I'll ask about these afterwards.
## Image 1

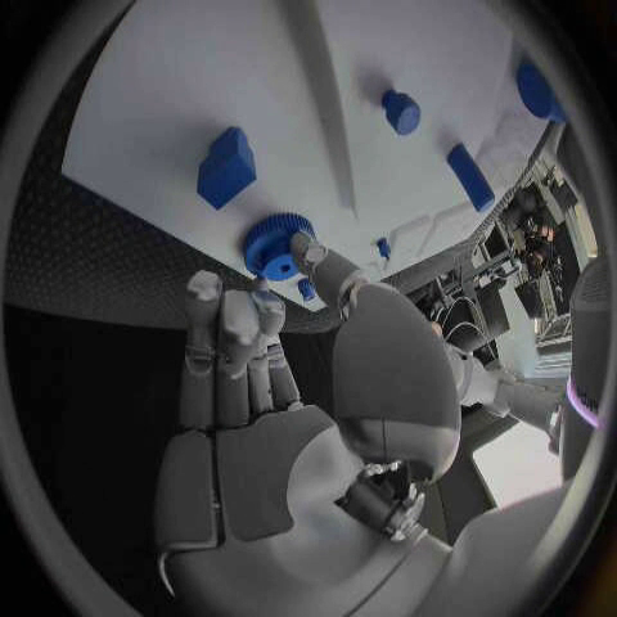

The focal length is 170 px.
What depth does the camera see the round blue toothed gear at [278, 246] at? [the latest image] 0.118 m
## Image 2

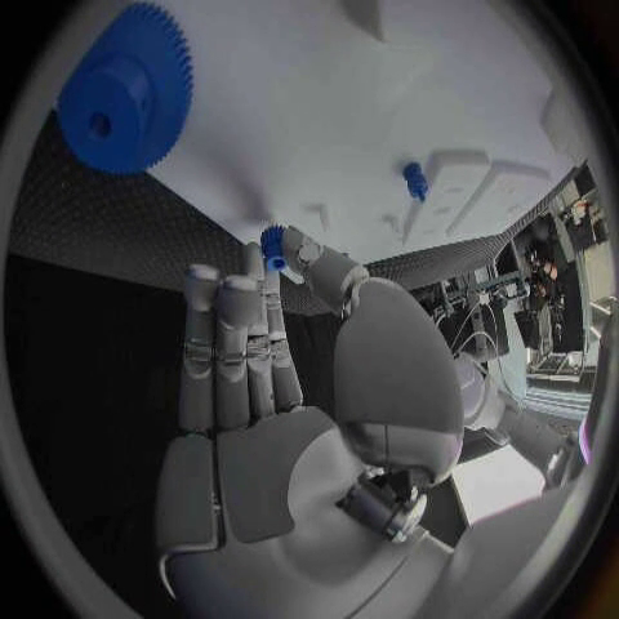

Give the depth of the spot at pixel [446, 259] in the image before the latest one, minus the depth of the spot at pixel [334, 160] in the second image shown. 0.282 m
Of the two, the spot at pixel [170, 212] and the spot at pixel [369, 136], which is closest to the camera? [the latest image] The spot at pixel [369, 136]
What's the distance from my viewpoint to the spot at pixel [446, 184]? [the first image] 0.116 m
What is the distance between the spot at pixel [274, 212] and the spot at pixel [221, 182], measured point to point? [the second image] 0.045 m
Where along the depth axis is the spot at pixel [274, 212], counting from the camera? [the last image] 0.121 m
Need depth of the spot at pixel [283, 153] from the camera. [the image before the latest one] 0.076 m
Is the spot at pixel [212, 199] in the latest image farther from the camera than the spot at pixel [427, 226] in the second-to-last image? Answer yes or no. No
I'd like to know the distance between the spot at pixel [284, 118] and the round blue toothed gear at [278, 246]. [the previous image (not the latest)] 0.068 m
